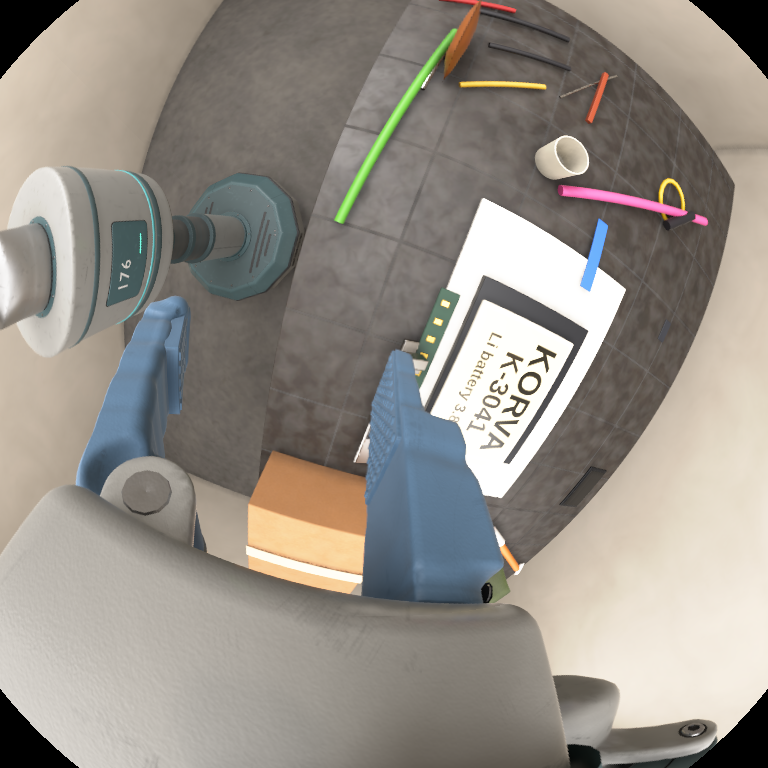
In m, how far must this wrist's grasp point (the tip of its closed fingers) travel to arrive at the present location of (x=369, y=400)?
0.47

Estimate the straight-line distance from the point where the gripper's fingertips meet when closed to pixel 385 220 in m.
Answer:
0.41

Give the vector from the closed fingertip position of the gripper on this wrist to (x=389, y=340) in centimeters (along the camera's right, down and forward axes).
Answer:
(1.2, -7.8, 40.9)

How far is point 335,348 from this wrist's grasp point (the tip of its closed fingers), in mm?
431

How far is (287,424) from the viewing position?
2.109 feet

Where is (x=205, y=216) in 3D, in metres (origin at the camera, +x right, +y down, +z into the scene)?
(-0.536, -0.503, 0.675)

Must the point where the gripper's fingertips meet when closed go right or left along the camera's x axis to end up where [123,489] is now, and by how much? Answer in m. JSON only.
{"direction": "left", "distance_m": 0.045}

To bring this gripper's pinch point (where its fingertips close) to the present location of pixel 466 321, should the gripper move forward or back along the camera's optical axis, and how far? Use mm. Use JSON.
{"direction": "forward", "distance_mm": 355}

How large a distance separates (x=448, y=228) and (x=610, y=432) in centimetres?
69.8

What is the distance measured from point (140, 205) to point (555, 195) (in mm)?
760

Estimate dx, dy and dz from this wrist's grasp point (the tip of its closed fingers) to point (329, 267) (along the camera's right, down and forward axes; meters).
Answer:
(-0.095, -0.203, 0.347)

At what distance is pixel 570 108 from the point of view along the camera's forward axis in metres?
0.32

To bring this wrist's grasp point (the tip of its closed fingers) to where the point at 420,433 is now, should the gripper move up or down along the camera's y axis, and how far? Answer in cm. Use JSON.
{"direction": "down", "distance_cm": 1.7}

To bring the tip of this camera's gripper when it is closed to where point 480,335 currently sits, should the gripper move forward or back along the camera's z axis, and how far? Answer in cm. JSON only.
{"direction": "forward", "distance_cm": 35.3}

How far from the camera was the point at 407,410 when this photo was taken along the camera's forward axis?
0.09 m

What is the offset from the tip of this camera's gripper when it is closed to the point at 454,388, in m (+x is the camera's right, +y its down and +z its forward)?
(0.134, 0.012, 0.401)

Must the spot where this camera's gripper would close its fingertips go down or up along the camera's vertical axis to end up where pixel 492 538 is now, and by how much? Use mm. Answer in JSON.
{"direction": "down", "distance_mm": 36}

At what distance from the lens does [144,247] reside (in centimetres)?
36.3

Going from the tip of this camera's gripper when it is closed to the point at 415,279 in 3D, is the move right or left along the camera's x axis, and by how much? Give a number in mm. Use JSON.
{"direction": "right", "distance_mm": 58}

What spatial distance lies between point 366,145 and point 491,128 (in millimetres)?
229
